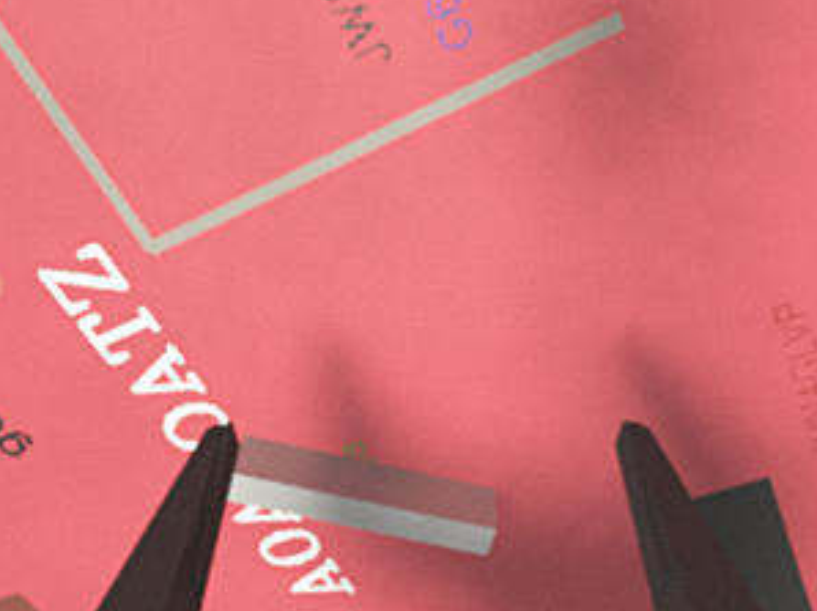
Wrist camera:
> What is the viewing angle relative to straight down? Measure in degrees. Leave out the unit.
27
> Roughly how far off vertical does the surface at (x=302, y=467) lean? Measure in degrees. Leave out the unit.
0
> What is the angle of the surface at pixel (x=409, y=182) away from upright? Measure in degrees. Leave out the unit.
90
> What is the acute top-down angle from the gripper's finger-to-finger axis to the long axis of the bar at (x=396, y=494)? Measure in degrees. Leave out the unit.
13
